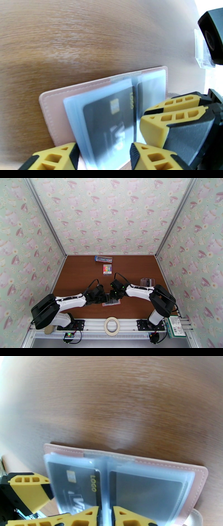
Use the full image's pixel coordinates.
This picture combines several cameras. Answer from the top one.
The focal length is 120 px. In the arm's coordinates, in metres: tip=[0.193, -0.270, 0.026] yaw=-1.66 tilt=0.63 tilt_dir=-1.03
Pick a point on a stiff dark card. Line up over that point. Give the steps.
Stiff dark card: at (111, 125)
Spot straight below the gripper: (103, 141)
Offset right in the picture ≈ 0.009 m
Offset up in the picture ≈ 0.014 m
Picture right, in the arm's axes = (cos(yaw), sin(yaw)) = (cos(-1.66), sin(-1.66)) = (-0.089, -0.996)
Picture up, in the arm's axes = (-sin(yaw), cos(yaw)) = (0.996, -0.089)
Move = offset right * picture right + offset up * picture up = 0.009 * (-0.089, -0.996) + 0.014 * (0.996, -0.089) = (0.013, -0.010) m
Goal = tip + move = (0.193, -0.270) + (0.013, -0.010) = (0.206, -0.280) m
Length of the move = sqrt(0.013^2 + (-0.010)^2) = 0.016 m
Lined up before the move (within 0.02 m)? 0.016 < 0.02, so yes
